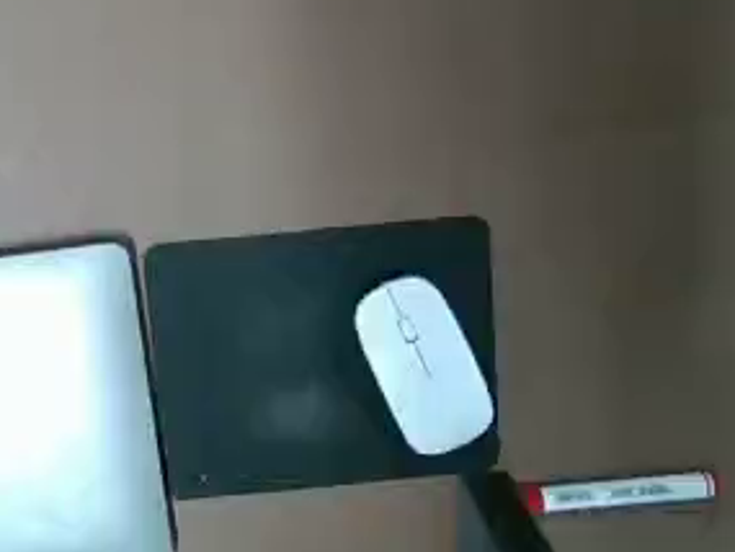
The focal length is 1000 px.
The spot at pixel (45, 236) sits 22.7 in from the camera.
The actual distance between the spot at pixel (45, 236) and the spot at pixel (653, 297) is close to 14.7 in.
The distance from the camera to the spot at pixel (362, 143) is 23.4 in.
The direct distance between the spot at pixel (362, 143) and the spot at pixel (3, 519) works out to 12.5 in.
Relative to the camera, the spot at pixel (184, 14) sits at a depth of 21.9 in.
